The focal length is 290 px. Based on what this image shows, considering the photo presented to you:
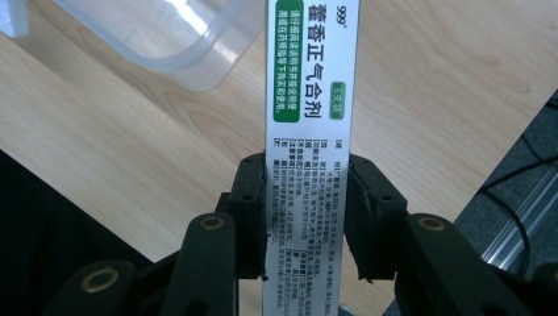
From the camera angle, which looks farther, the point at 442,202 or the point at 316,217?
the point at 442,202

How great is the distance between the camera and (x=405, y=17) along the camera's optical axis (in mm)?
272

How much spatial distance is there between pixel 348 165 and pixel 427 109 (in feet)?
0.732

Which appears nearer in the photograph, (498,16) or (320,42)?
(320,42)

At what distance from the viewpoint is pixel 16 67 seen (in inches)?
10.19

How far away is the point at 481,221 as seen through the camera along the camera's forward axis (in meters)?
1.033

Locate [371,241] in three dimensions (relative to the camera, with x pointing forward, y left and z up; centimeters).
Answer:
(7.6, -2.5, -2.2)

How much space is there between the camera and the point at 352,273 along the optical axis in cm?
27.4

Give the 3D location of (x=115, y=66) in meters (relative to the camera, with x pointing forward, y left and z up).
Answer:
(0.262, 0.151, 0.084)

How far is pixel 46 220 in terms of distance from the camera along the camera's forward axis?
0.293 m

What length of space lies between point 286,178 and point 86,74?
0.259 meters

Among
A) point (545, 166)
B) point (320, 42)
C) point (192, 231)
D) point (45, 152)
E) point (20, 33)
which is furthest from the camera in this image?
point (545, 166)

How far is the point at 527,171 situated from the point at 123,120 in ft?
4.250

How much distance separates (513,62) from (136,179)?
380 millimetres

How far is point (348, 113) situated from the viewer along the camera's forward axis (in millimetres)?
91

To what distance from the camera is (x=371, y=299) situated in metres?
0.275

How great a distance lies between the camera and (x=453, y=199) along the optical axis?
277mm
